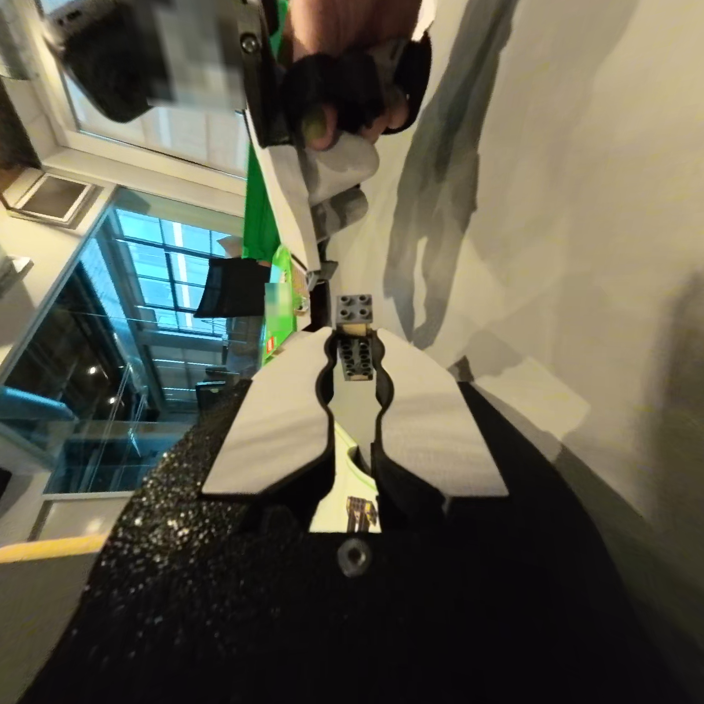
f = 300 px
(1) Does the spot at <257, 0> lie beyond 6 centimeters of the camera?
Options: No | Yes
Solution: Yes
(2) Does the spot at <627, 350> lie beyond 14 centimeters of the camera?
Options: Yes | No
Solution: No
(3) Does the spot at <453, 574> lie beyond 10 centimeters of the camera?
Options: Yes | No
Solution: No
